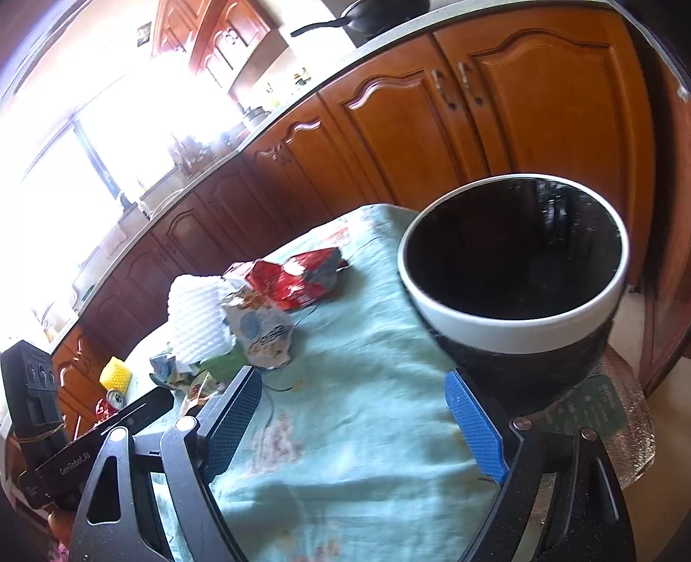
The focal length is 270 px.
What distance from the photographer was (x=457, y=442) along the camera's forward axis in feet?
0.398

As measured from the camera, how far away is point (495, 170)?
1.807 ft

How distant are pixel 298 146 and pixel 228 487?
3.826 feet

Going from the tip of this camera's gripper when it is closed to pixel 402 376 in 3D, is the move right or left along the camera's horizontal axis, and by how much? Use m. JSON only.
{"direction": "right", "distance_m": 0.033}

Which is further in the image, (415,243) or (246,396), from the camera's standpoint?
(415,243)

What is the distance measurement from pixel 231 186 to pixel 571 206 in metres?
1.643

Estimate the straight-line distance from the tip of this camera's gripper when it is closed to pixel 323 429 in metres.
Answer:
0.071

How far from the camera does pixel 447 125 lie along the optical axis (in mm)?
541

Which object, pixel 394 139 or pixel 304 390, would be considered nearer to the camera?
pixel 304 390

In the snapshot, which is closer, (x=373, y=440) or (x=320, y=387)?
(x=373, y=440)

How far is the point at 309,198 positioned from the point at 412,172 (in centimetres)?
67.6

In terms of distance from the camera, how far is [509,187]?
0.236 metres

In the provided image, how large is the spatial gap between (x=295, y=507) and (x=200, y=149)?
6.783 ft

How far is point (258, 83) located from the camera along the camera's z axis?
4.849 feet

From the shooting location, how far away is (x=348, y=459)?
140 millimetres

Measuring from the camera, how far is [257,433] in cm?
19.3

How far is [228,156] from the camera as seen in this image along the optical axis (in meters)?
1.336

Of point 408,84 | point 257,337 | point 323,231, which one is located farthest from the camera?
point 408,84

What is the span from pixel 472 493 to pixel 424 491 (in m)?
0.026

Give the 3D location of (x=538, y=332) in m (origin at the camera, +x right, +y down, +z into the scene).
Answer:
(0.105, 0.020, 0.121)

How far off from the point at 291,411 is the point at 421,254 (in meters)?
0.180

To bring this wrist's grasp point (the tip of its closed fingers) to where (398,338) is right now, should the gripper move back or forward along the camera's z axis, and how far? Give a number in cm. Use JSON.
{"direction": "forward", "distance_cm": 5.9}

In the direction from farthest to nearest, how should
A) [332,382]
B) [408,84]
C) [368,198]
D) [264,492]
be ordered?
[368,198]
[408,84]
[332,382]
[264,492]

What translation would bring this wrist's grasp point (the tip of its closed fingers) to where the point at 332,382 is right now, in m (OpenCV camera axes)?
(-0.015, 0.029, 0.066)

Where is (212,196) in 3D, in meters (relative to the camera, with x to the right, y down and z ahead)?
(-0.822, -0.597, 1.347)

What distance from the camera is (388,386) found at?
0.556 feet

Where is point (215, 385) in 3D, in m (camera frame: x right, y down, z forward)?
(-0.142, 0.093, 0.242)
